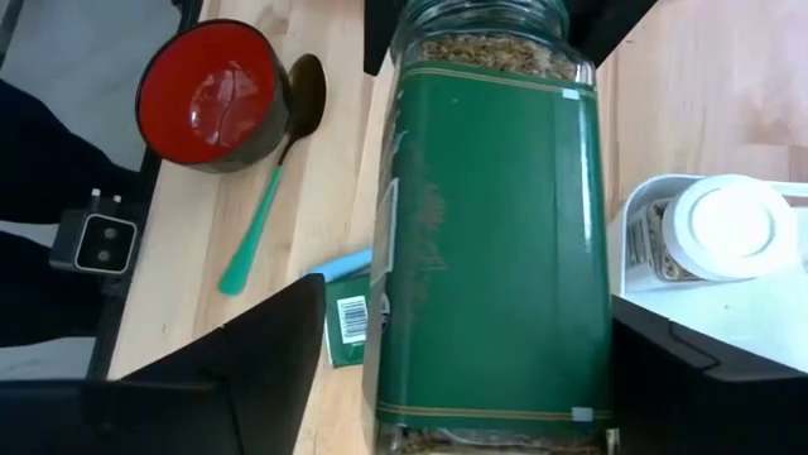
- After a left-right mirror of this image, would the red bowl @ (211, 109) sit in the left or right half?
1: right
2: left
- 1
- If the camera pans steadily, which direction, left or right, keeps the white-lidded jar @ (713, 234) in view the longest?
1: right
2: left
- 1
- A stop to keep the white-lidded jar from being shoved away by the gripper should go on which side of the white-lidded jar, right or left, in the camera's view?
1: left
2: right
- 2
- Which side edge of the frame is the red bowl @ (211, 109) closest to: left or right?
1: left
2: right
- 1
